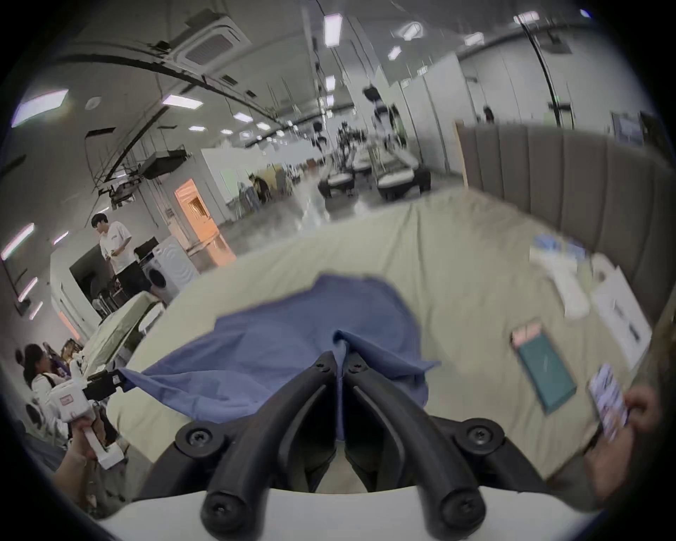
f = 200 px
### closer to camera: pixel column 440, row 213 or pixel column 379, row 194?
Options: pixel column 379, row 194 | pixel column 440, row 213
pixel column 440, row 213

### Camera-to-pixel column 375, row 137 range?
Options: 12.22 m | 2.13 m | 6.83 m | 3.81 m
2.13 m

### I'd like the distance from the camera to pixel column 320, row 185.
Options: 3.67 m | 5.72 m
3.67 m

